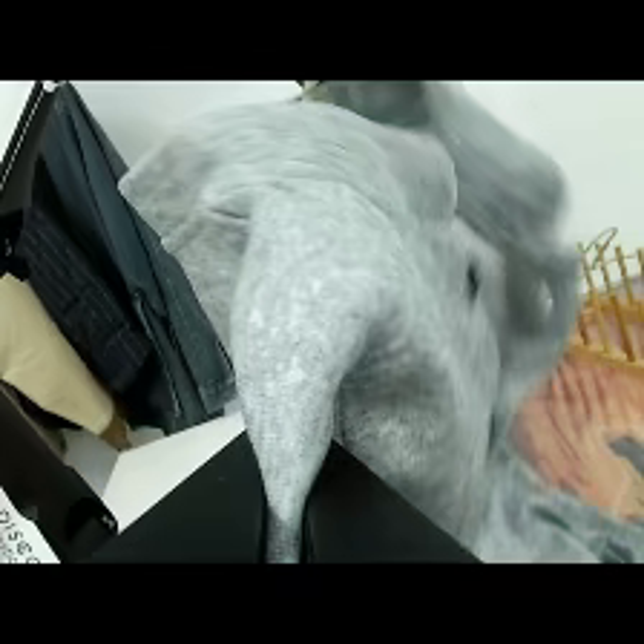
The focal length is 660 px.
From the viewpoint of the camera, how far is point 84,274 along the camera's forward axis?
1.171 m

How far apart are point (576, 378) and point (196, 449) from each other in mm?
602

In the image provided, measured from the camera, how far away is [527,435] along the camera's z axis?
92.0cm

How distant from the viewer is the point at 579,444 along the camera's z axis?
33.24 inches

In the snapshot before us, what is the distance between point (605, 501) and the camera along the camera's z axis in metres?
0.738

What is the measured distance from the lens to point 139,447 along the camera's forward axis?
4.084ft

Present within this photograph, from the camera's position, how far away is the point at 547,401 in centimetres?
95.6

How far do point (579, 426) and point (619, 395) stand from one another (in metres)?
0.068

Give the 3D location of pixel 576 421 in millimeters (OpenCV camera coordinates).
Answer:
(396, 88, 886)

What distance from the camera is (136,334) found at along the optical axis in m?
1.216

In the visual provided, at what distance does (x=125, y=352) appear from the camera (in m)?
1.234

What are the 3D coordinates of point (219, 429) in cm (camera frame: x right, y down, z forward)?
(-10.6, 12.9, 115.4)

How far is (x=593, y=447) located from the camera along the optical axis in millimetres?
825

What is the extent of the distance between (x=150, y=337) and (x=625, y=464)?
796 millimetres

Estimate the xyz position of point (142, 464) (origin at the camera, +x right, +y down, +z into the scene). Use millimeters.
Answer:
(-241, 189, 1147)
